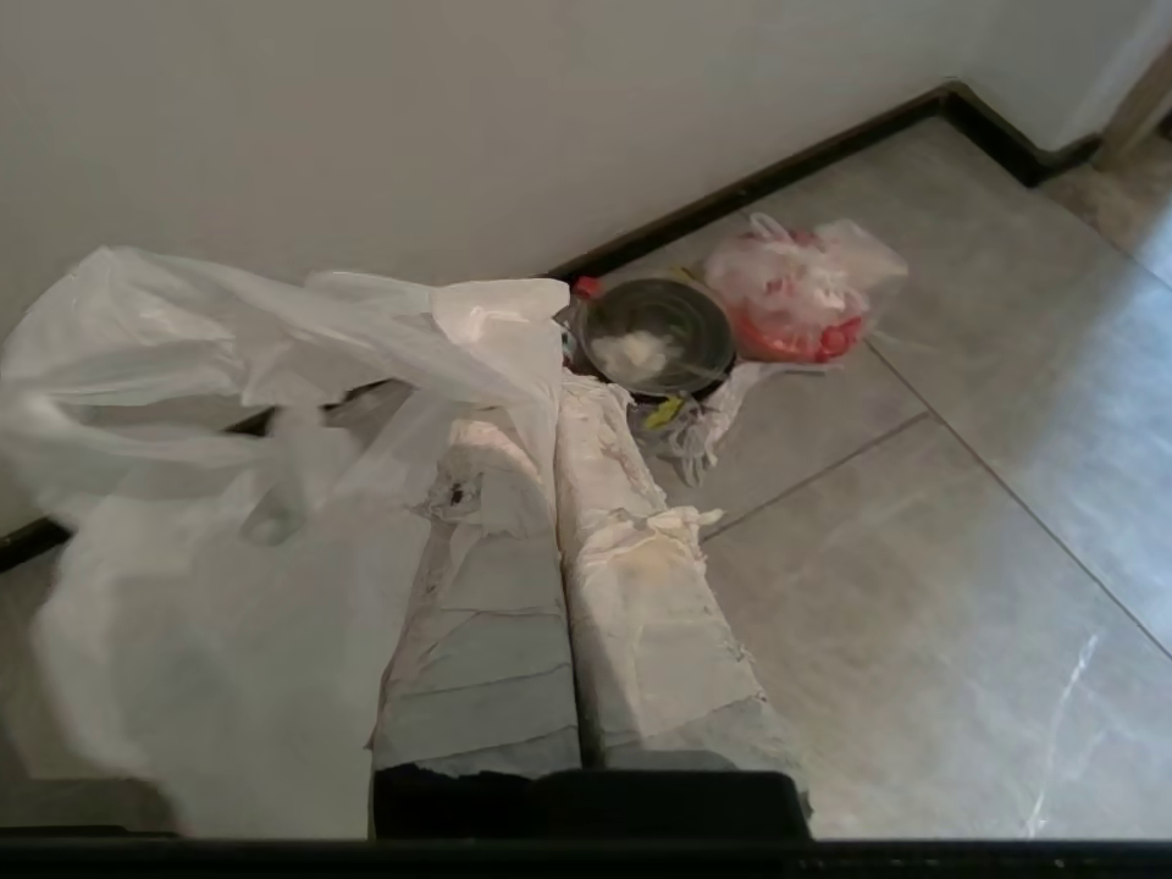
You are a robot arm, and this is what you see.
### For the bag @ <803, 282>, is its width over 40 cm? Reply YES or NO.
NO

